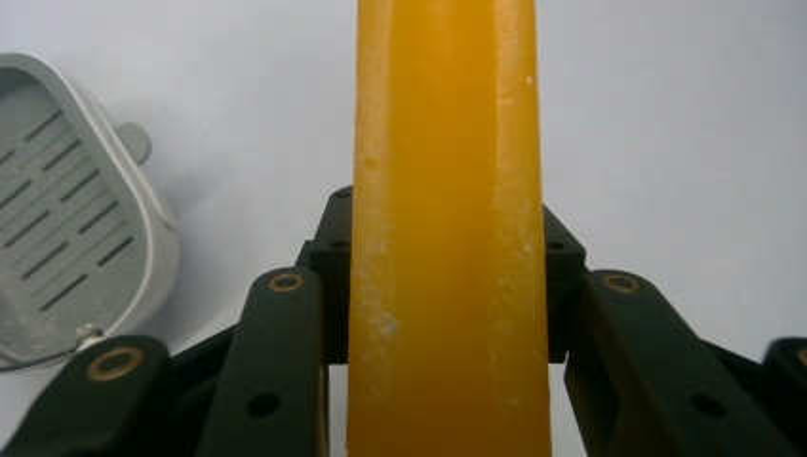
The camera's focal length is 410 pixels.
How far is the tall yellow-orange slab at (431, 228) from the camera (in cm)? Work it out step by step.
Actual size ≈ 3.4 cm
Endpoints: (354, 228), (541, 228)
Size in pixels = 541 - 354 = 187 px
Depth = focal length × actual size / size in pixels = 410 × 3.4 / 187 = 7.5 cm
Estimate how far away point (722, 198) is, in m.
0.233
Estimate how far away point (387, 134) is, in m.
0.076
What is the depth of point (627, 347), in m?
0.061
